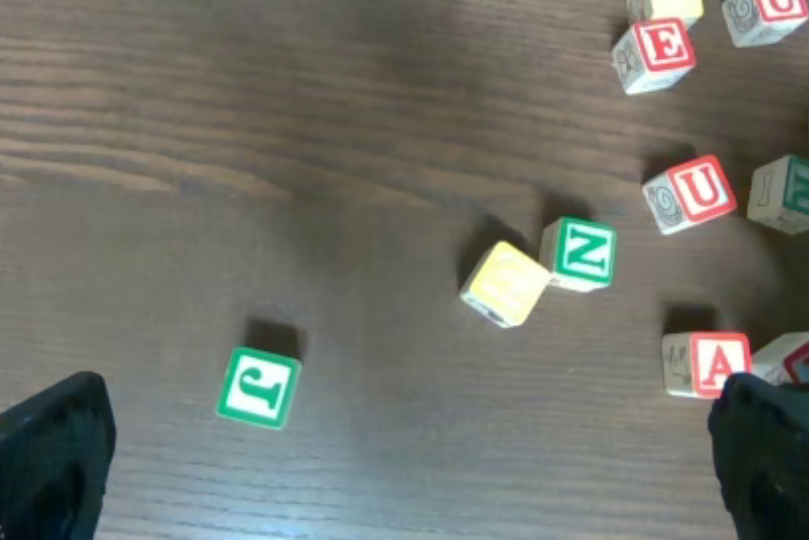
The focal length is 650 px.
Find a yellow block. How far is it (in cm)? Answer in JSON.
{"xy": [510, 278], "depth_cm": 30.8}
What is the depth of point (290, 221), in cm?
33.6
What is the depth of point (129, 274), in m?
0.32
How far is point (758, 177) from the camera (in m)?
0.36
